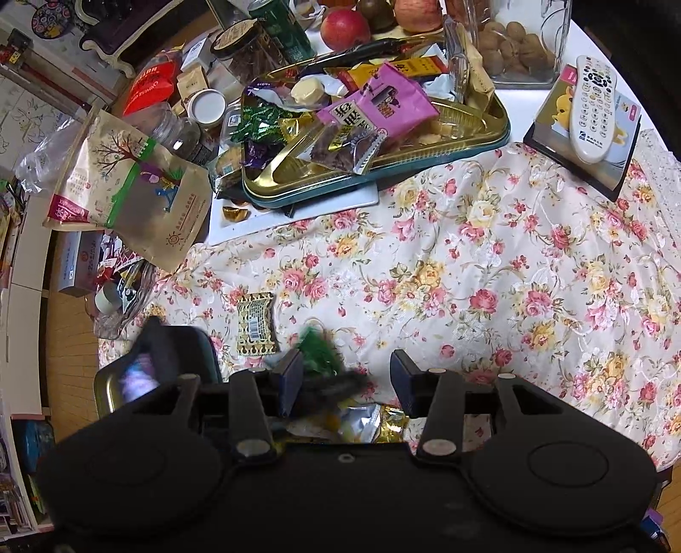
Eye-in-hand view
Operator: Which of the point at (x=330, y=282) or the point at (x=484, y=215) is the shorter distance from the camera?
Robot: The point at (x=484, y=215) sits closer.
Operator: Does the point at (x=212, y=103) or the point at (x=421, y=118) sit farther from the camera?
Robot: My answer is the point at (x=212, y=103).
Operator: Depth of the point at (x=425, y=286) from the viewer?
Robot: Depth: 28.9 centimetres.
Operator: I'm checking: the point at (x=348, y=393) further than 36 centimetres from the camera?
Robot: nope
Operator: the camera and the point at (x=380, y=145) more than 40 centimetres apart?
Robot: nope
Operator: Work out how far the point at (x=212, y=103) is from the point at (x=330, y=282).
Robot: ~30.2 centimetres
